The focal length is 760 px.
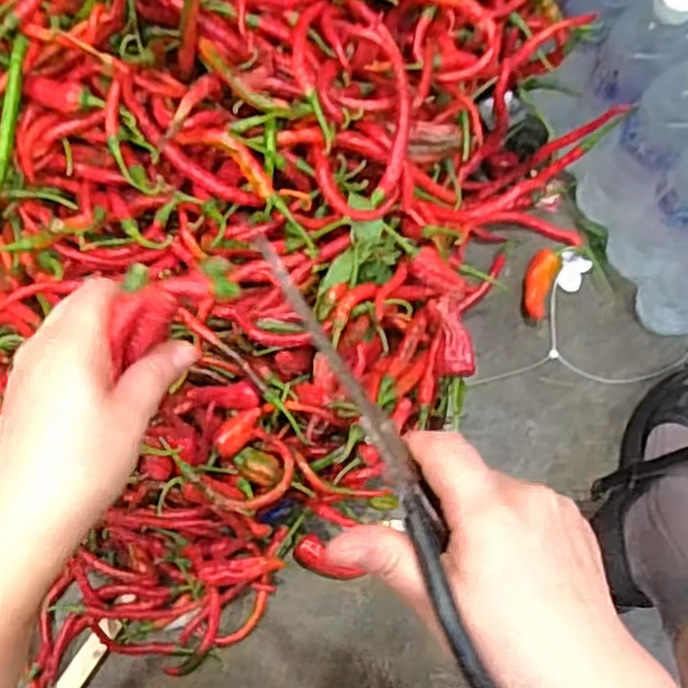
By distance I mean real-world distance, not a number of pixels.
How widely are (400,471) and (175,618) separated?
0.46 meters

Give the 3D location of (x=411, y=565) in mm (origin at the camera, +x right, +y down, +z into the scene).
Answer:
(25, 84, 275)

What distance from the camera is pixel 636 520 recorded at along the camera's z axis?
627mm

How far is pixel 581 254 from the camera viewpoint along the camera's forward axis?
786 mm

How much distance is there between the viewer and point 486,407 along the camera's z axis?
2.468 feet

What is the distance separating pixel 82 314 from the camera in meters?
0.33

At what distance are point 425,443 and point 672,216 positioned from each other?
1.534 ft

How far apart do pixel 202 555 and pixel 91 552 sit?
0.347 feet

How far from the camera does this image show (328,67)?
597mm

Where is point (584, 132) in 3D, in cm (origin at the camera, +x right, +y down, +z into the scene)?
(20.7, -17.5, 72.1)

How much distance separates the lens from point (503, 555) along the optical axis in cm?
27.5

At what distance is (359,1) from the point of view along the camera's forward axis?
611mm

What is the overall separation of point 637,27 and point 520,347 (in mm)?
277

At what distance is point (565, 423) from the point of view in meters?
0.75

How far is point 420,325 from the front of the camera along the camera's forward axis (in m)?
0.62

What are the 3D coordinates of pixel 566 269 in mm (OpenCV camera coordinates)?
(215, -63, 783)

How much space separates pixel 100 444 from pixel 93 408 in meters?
0.01
